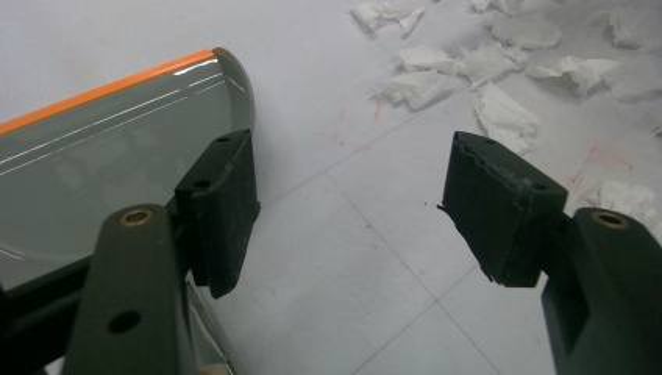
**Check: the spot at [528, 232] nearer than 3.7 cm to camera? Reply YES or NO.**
NO.

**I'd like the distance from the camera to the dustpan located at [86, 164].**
About 19.7 cm.

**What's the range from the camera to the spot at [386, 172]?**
About 20.1 cm.

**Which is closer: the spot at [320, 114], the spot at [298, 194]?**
The spot at [298, 194].

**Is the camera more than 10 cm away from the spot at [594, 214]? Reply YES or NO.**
NO.

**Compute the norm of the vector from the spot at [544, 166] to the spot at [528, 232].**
About 15.5 cm.

